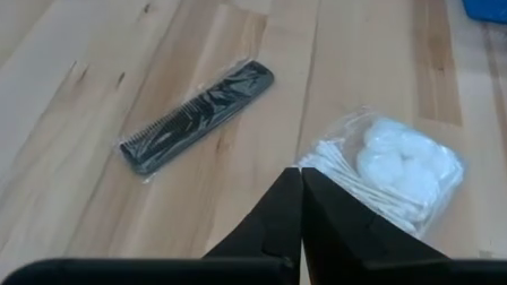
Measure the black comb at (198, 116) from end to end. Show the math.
Physical size ≈ 12.7 cm
Endpoints: (129, 163), (269, 70)
Apparent size = sqrt((269 - 129)^2 + (163 - 70)^2) = 168 px
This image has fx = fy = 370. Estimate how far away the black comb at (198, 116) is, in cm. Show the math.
Distance = focal length * physical size / apparent size = 370 * 12.7 / 168 = 28.0 cm
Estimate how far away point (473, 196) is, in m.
0.268
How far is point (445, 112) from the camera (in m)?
0.306
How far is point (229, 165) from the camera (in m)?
0.250
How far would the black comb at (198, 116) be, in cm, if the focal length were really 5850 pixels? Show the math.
Distance = focal length * physical size / apparent size = 5850 * 12.7 / 168 = 442.2 cm
